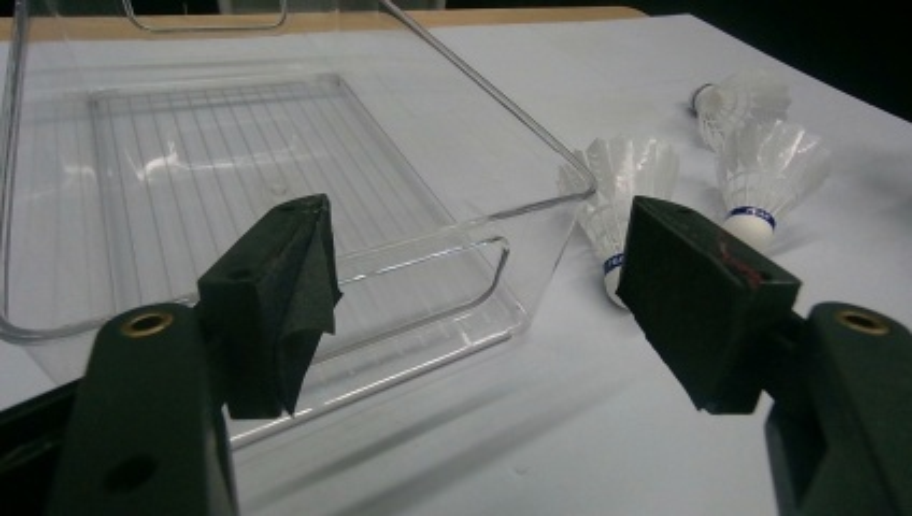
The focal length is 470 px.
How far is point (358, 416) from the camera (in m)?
0.164
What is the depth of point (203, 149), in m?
0.259
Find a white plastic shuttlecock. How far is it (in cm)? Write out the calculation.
Pixel: (773, 155)
Edges: (727, 216), (802, 127)
Size in pixels = √((802 - 727)² + (216 - 127)²) = 116 px
Actual size ≈ 6.9 cm
Depth = focal length × actual size / size in pixels = 470 × 6.9 / 116 = 28.0 cm
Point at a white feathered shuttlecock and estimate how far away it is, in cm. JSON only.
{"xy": [631, 162], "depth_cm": 22.5}
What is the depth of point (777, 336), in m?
0.074
